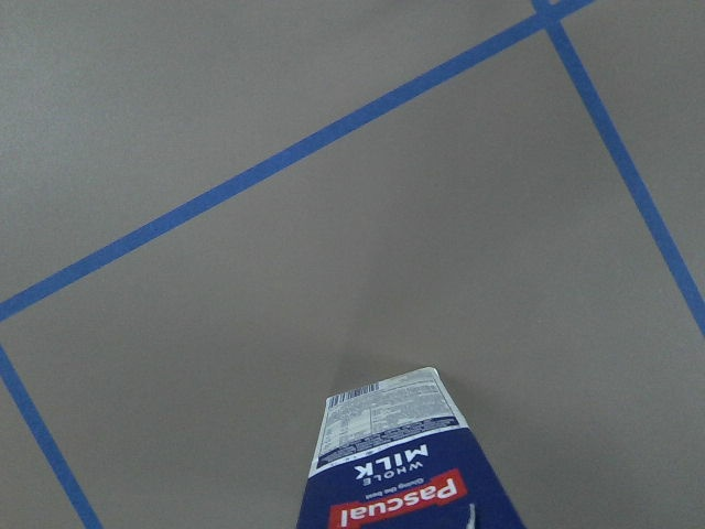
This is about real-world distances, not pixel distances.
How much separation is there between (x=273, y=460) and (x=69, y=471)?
130 millimetres

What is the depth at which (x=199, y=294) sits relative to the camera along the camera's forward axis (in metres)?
0.321

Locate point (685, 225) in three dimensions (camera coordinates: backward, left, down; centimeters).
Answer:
(-31.6, -20.6, -2.6)

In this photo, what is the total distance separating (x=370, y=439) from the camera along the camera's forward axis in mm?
229

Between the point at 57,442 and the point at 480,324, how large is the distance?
277 millimetres

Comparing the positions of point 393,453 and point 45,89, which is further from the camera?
point 45,89

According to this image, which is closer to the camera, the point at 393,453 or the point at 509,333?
the point at 393,453

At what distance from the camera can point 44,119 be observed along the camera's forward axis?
0.318 m

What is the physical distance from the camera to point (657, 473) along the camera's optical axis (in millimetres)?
321

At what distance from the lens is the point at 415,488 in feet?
0.604

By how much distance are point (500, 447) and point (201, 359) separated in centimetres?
19.6

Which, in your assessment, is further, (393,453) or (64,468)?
(64,468)

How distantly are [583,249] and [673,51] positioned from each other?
134 millimetres

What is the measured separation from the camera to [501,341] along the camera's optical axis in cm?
32.0

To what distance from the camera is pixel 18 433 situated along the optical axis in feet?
1.060

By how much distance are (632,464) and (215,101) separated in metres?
0.346

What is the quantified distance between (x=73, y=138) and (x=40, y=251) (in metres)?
0.074

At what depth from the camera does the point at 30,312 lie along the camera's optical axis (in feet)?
1.055

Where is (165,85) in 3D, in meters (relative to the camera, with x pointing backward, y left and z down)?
(-0.318, 0.116, -0.113)

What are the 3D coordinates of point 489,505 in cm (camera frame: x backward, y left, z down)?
(-16.7, -4.5, 7.7)

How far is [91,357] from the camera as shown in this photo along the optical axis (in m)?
0.322
